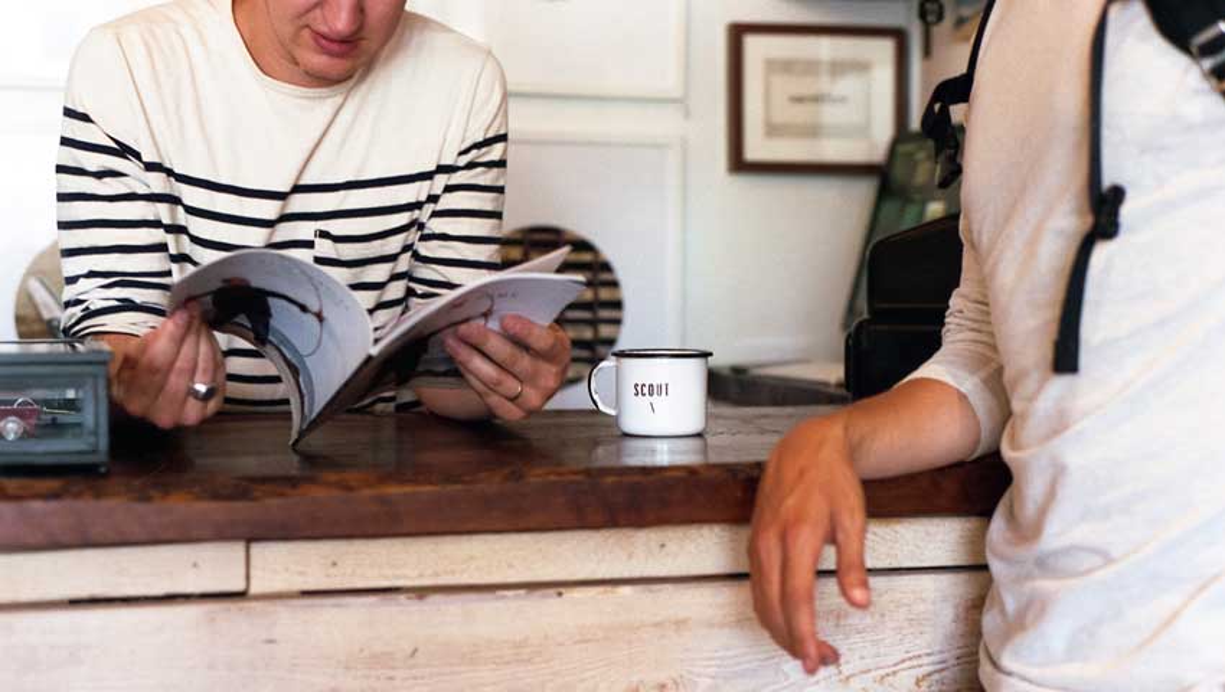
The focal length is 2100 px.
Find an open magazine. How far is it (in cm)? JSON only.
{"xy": [346, 330], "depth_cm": 184.8}
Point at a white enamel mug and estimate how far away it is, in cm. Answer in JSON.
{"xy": [656, 391], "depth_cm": 206.8}
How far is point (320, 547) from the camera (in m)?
1.770
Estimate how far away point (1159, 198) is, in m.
1.631
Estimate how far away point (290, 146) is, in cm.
247.8
